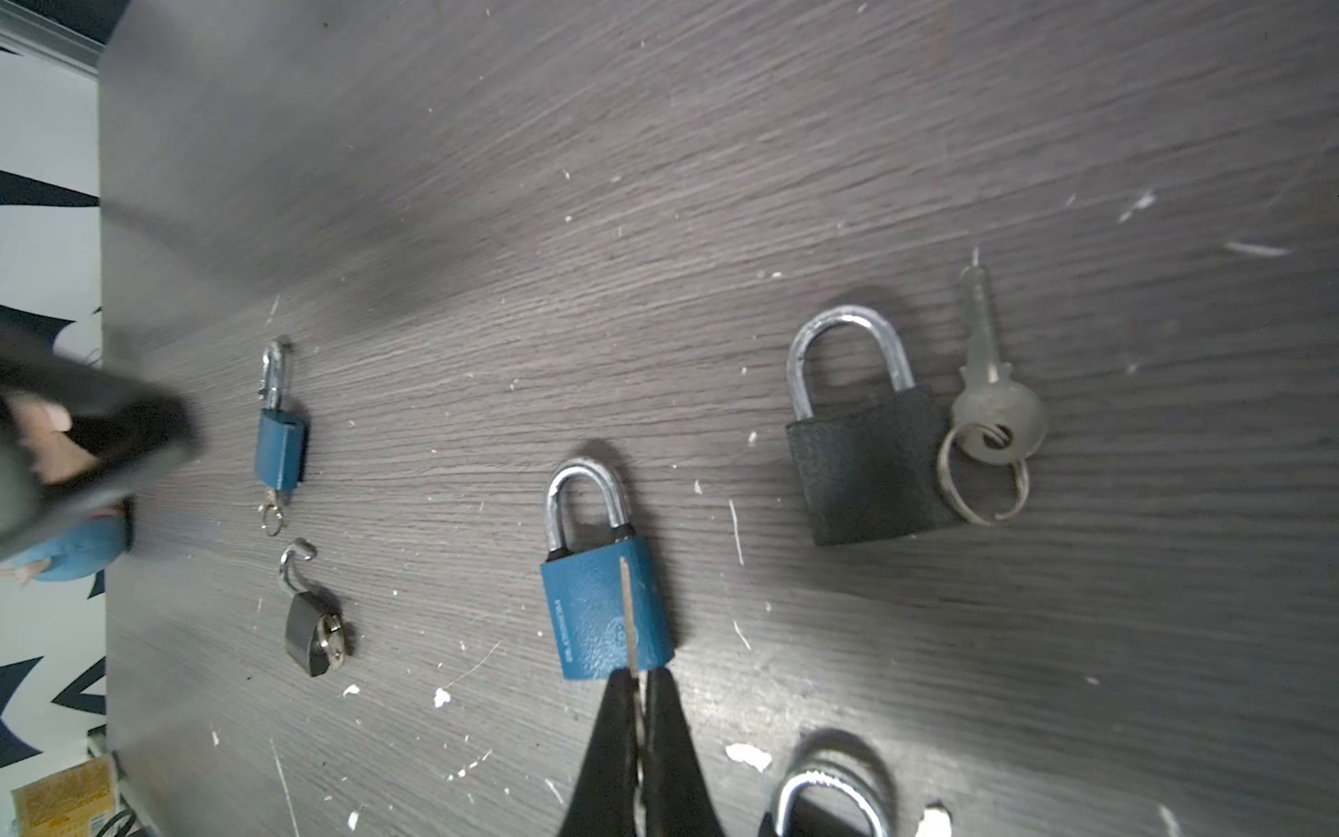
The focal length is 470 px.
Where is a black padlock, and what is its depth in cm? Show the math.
Pixel: (862, 455)
Edges: (850, 305), (884, 538)
Span in pixels = sqrt((884 - 850)^2 + (538 - 305)^2) = 235 px
True span ≈ 4.9 cm
Distance from the camera = focal length * true span / span in pixels = 470 * 4.9 / 235 = 9.8 cm
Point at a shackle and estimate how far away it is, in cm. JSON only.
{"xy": [858, 315], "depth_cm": 10.8}
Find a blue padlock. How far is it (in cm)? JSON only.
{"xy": [583, 579], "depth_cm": 14.2}
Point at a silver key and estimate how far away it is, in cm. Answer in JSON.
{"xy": [997, 402], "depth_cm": 9.7}
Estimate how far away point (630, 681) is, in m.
0.087
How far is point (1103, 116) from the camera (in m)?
0.092
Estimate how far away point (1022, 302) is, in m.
0.098
